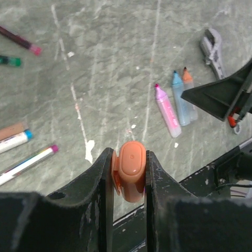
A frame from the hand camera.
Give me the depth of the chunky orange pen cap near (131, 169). 11.4 centimeters.
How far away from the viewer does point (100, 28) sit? 32.9 centimeters.
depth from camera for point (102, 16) 33.0 centimeters.
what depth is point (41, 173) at 29.0 centimeters.
